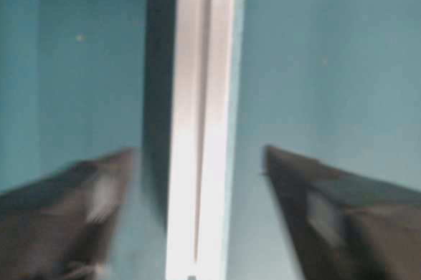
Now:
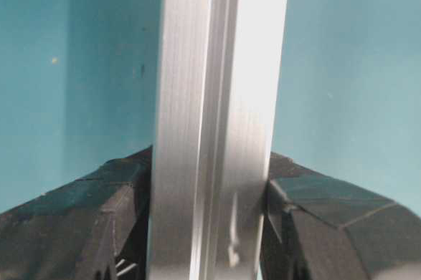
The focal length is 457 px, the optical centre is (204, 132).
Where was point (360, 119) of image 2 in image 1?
[356, 83]
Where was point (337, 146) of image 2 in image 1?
[336, 110]
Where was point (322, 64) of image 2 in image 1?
[317, 33]
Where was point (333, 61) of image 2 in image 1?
[326, 30]
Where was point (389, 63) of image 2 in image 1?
[379, 30]
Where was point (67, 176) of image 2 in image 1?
[86, 149]
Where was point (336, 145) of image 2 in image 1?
[335, 109]
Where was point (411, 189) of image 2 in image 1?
[409, 148]
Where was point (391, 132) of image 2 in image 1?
[386, 94]
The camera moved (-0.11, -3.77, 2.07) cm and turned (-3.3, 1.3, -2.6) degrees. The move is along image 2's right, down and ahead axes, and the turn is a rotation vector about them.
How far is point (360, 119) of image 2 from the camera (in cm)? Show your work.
In image 1: (356, 83)
Lens distortion: small
Without the rotation = (356, 83) rotated by (3.3, -1.3, 2.6) degrees = (348, 63)
Shift in y = 63 - 119 = -56 px
Pixels from centre = 63 - 132 = -69 px
Depth = (focal length * move down - pixels from centre * move ahead) / shift = (457 * (-3.77) - (-69) * 2.07) / (-56) = (-1722.89 - (-142.83)) / (-56) = -1580.06 / (-56) = 28.2 cm
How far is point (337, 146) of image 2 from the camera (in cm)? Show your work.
In image 1: (336, 110)
Lens distortion: small
Without the rotation = (336, 110) rotated by (3.3, -1.3, 2.6) degrees = (327, 90)
Shift in y = 90 - 146 = -56 px
Pixels from centre = 90 - 132 = -42 px
Depth = (focal length * move down - pixels from centre * move ahead) / shift = (457 * (-3.77) - (-42) * 2.07) / (-56) = (-1722.89 - (-86.94)) / (-56) = -1635.95 / (-56) = 29.2 cm
